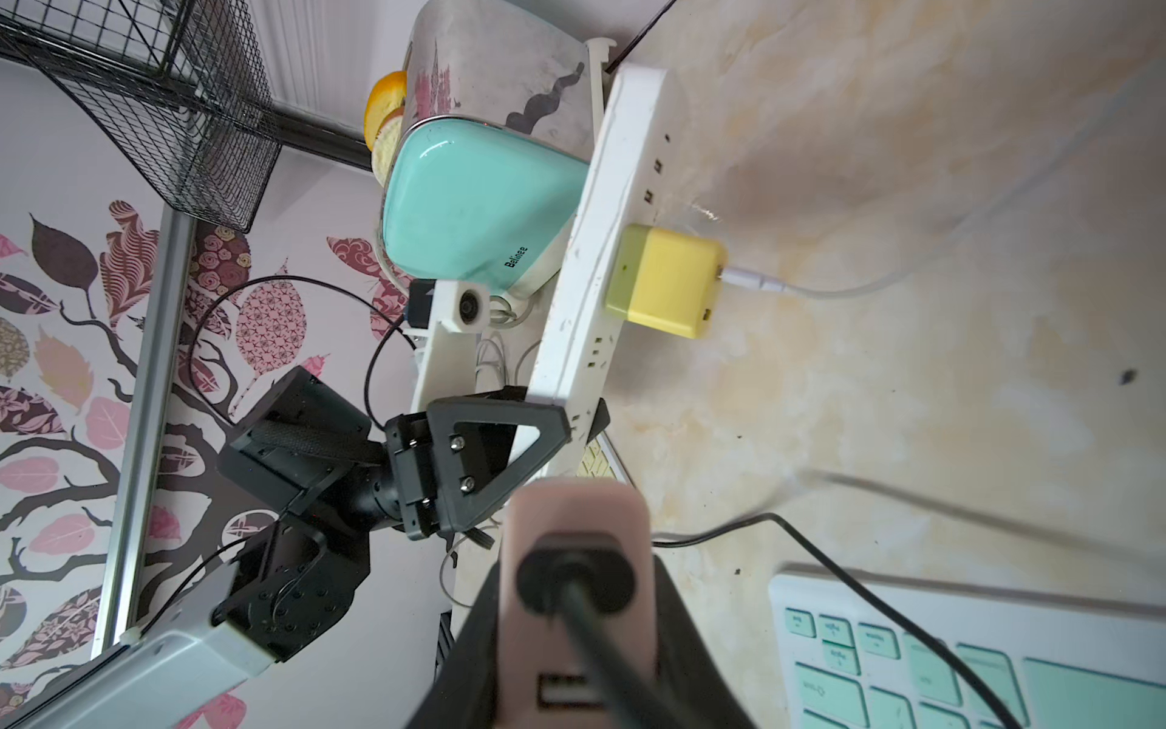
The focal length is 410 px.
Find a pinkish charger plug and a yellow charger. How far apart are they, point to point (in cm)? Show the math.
Pinkish charger plug: pixel (578, 523), depth ≈ 7.1 cm
Yellow charger: pixel (669, 280), depth ≈ 17.2 cm
Difference in the image plane ≈ 6.9 cm
Depth difference = 17.2 - 7.1 = 10.1 cm
Straight-line distance = √(difference in the image plane² + depth difference²) = √(6.9² + 10.1²) = 12.2 cm
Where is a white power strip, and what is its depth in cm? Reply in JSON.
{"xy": [605, 220], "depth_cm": 18.1}
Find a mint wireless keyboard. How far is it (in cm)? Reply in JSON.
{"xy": [979, 669], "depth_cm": 14.4}
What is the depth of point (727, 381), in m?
0.257
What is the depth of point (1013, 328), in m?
0.149
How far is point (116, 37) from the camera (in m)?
0.511
